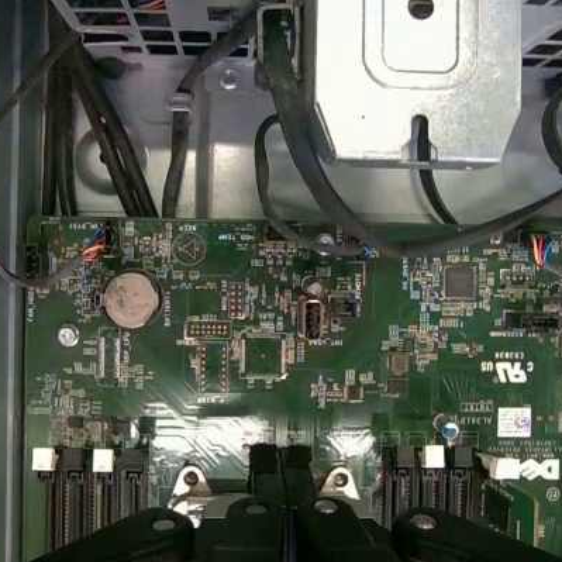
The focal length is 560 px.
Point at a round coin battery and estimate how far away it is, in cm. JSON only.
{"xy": [133, 297], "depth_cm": 20.1}
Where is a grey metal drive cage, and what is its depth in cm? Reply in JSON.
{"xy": [421, 23], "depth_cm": 12.7}
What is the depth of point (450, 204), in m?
0.223
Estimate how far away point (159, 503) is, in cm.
20.2
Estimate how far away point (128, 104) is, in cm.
22.5
